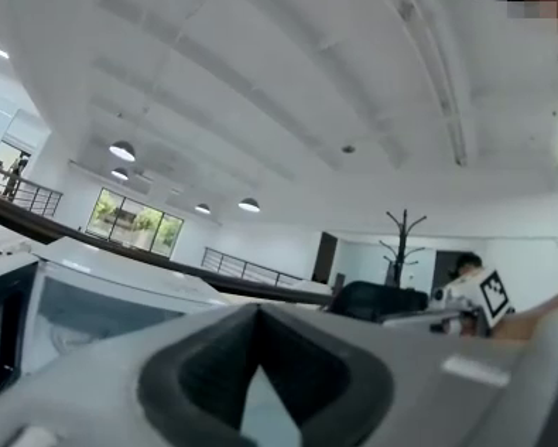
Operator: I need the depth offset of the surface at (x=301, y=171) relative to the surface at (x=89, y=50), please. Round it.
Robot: 3.5 metres more distance.
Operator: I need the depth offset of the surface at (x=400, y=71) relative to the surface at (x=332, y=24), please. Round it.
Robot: 0.4 metres more distance.
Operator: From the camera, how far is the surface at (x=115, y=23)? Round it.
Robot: Looks like 1.8 metres.
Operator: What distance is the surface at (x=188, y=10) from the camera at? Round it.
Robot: Maybe 1.8 metres.
